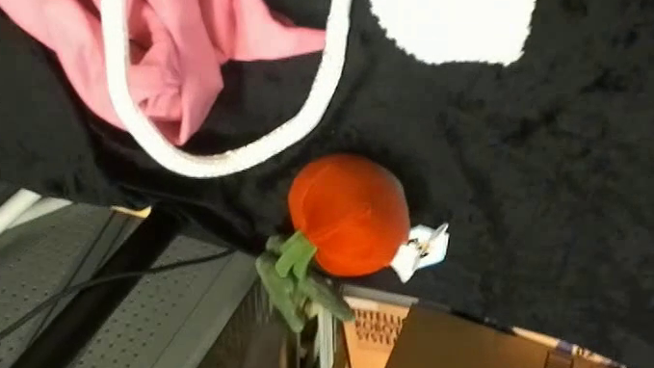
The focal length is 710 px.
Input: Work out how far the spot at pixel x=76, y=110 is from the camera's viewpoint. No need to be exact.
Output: 58 cm
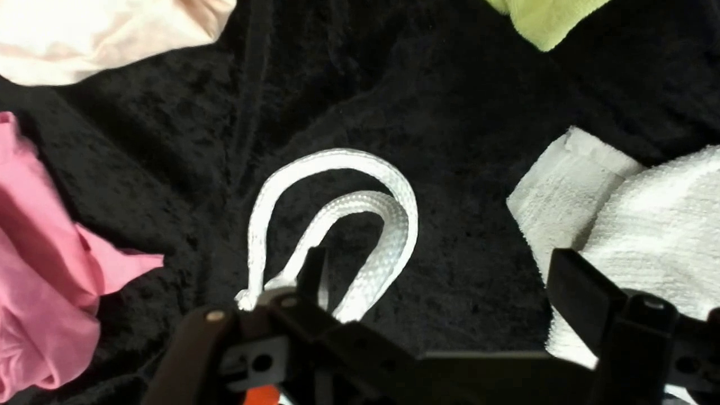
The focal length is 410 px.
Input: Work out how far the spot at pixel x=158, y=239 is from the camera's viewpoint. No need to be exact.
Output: 33 cm
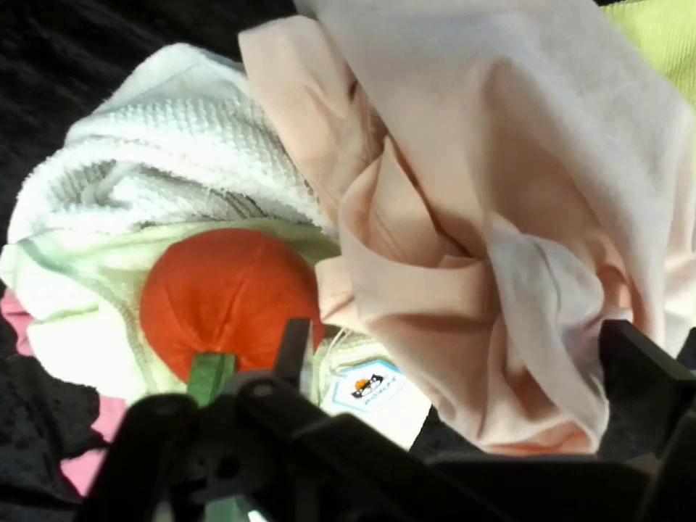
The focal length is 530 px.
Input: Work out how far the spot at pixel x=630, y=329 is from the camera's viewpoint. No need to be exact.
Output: 15 cm
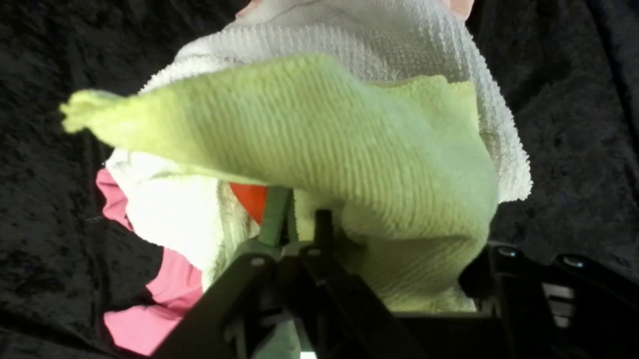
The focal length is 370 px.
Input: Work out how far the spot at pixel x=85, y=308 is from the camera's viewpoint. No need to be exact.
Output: 36 cm
